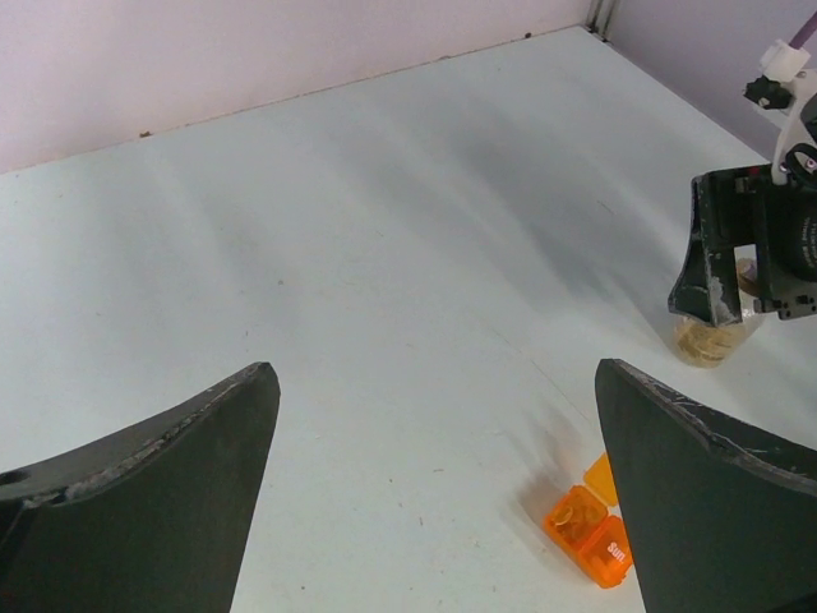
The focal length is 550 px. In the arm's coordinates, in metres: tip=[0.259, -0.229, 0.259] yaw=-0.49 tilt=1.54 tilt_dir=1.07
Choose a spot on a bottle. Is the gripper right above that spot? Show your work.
Bottle: at (706, 344)
Spot straight below the gripper: (399, 583)
Error right in the picture ~ 0.241 m
Error up in the picture ~ 0.174 m
Picture right, in the arm's axes = (cos(yaw), sin(yaw)) = (cos(-0.49), sin(-0.49)) = (0.882, -0.471)
Picture up, in the arm's axes = (-sin(yaw), cos(yaw)) = (0.471, 0.882)
Move = error right * picture right + error up * picture up = 0.241 * (0.882, -0.471) + 0.174 * (0.471, 0.882) = (0.295, 0.040) m
Target = tip + move = (0.259, -0.229) + (0.295, 0.040) = (0.554, -0.189) m
Length of the move = sqrt(0.295**2 + 0.040**2) = 0.298 m
Lined up (within 0.02 m)? 0.298 >= 0.02, so no
